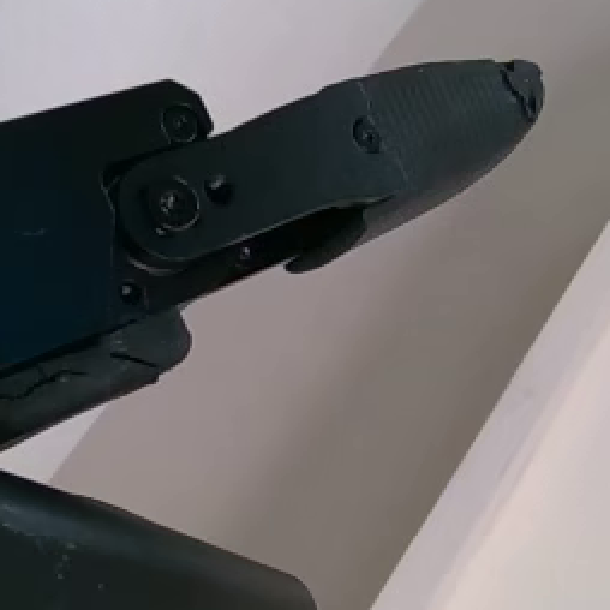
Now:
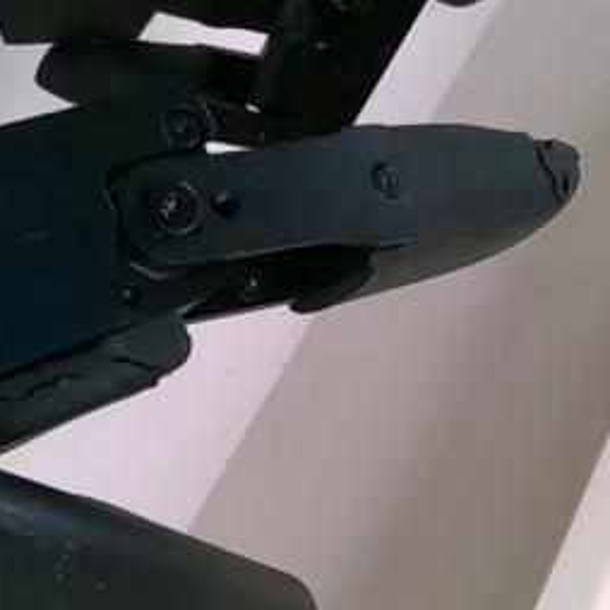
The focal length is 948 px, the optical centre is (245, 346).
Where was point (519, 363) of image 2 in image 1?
[453, 295]
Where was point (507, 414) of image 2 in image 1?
[435, 341]
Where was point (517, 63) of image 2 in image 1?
[490, 2]
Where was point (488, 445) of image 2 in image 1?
[412, 368]
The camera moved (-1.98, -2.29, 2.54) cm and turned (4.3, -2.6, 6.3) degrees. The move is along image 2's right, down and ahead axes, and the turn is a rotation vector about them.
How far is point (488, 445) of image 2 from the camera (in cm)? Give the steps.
Same point in image 1: (412, 368)
Lens distortion: small
Without the rotation = (412, 368) rotated by (-4.3, 2.6, -6.3) degrees = (463, 419)
Disparity in y = 419 - 445 = -26 px
Pixels from centre = 419 - 346 = 73 px
Depth = (focal length × move down - pixels from centre × move ahead) / disparity = (948 × (-2.29) - 73 × 2.54) / (-26) = (-2170.92 - 185.42) / (-26) = -2356.34 / (-26) = 90.6 cm
